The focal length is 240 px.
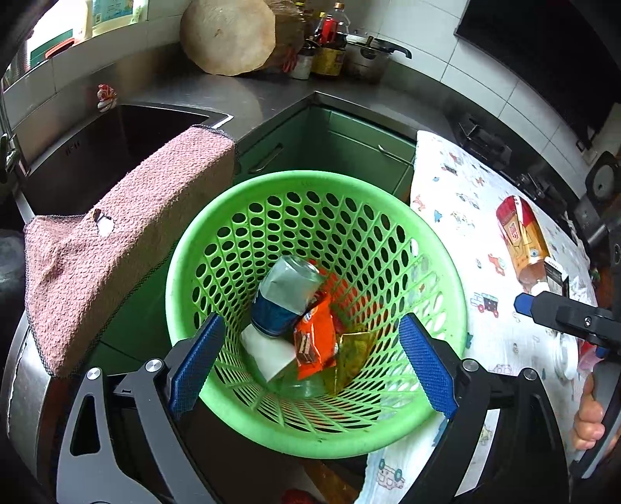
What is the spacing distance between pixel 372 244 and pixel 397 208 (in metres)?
0.066

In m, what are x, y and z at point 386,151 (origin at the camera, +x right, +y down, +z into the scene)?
(0.204, -0.275, 0.605)

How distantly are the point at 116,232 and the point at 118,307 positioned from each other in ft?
0.262

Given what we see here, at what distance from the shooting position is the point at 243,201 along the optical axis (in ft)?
0.752

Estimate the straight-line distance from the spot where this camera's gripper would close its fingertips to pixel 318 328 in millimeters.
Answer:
174

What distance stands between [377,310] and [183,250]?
268mm

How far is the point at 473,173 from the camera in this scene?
1.404ft

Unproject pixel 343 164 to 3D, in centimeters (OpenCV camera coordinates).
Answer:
(9.2, -26.0, 68.6)

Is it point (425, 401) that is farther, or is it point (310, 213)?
point (310, 213)

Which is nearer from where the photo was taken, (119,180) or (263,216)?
(263,216)

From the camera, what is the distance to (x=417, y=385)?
173mm

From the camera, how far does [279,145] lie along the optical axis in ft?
1.640

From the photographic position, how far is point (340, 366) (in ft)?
0.971

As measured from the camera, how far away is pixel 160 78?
47.3cm

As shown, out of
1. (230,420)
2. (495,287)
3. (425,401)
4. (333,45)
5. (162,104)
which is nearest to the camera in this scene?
(230,420)

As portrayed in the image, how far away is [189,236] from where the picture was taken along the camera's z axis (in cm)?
17.8

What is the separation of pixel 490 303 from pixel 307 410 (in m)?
0.245

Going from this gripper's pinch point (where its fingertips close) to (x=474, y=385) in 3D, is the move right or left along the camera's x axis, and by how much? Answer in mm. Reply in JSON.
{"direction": "right", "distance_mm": 54}

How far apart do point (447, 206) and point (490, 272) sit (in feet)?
0.385

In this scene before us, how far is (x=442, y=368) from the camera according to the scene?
0.228 ft

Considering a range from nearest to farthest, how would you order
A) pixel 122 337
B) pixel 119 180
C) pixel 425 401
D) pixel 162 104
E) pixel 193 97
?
pixel 425 401
pixel 122 337
pixel 162 104
pixel 193 97
pixel 119 180

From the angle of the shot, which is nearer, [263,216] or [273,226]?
[263,216]

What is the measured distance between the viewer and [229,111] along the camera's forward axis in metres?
0.382

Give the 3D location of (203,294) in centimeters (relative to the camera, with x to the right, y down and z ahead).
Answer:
(-9.9, 3.9, 19.8)

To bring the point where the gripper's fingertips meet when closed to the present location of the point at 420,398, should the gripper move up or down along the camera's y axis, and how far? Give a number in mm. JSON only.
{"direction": "down", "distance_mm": 83}

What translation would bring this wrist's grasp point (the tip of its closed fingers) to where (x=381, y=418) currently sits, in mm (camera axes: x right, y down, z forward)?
(54, 97, 17)

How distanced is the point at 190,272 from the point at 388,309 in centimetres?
24.8
